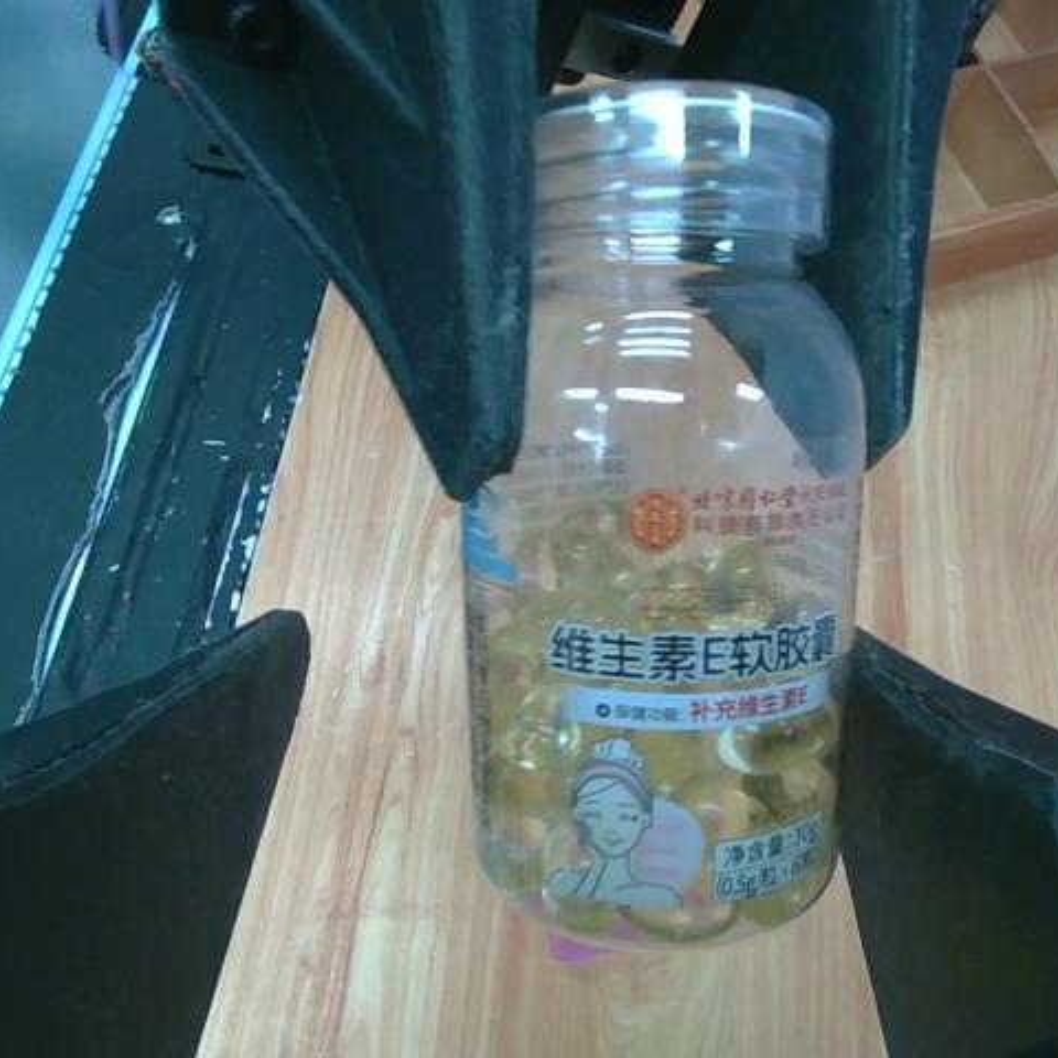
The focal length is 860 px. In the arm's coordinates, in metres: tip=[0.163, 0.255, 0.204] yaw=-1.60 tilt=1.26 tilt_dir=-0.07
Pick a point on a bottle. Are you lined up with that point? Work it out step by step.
Bottle: at (662, 549)
Spot straight below the gripper: (551, 636)
Error right in the image ≈ 0.006 m
Error up in the image ≈ -0.007 m (measured in the arm's xy plane; from this camera angle, the point appears above the landing spot)
Image right, in the arm's axes = (cos(yaw), sin(yaw)) = (cos(-1.60), sin(-1.60)) = (-0.029, -1.000)
Image up, in the arm's axes = (-sin(yaw), cos(yaw)) = (1.000, -0.029)
Move = error right * image right + error up * image up = 0.006 * (-0.029, -1.000) + (-0.007) * (1.000, -0.029) = (-0.007, -0.006) m
Target = tip + move = (0.163, 0.255) + (-0.007, -0.006) = (0.156, 0.249) m
Distance to move = sqrt((-0.007)^2 + (-0.006)^2) = 0.009 m
Lined up (within 0.02 m)? 0.009 < 0.02, so yes
